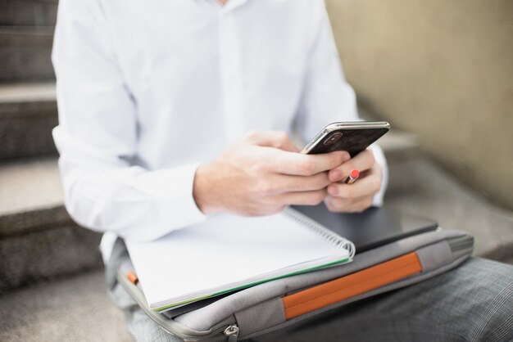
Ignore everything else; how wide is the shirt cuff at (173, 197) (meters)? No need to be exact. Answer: Roughly 0.06 m.
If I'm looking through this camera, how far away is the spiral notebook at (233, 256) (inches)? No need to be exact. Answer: Roughly 19 in.
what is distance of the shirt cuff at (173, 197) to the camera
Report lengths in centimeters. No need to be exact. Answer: Roughly 53 cm.
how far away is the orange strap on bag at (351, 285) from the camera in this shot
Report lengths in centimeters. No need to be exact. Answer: Roughly 49 cm.
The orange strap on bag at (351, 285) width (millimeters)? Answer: Roughly 20 mm.
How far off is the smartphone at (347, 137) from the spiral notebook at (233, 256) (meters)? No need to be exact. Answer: Roughly 0.16 m.
